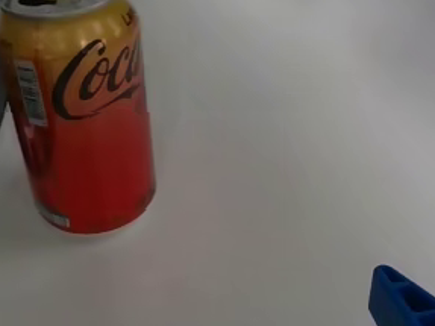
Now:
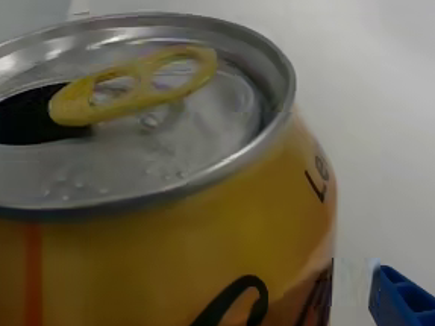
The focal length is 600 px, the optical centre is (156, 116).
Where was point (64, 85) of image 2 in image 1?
out of view
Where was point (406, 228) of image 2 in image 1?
[244, 91]
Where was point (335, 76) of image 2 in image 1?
[232, 10]
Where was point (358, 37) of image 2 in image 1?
out of view
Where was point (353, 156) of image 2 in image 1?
[227, 56]
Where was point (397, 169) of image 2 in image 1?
[251, 63]
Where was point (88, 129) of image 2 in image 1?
[54, 0]
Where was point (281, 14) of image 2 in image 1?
out of view
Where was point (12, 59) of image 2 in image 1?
out of view
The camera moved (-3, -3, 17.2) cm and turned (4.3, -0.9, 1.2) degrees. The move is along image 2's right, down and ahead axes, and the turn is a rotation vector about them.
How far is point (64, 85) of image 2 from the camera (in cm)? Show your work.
In image 1: out of view, so can't triangulate
Estimated depth ~ 9.2 cm
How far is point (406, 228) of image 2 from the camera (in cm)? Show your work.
In image 1: (244, 91)
Lens distortion: small
With the camera's turn undone = (244, 91) rotated by (-4.3, 0.9, -1.2) degrees = (254, 134)
Parallax in x = 254 - 406 = -152 px
Pixels from centre = 254 - 156 = 98 px
Depth = (focal length * move right - pixels from centre * move ahead) / parallax = (600 * (-3) - 98 * 17.2) / (-152) = (-1800 - 1685.6) / (-152) = -3485.6 / (-152) = 22.9 cm
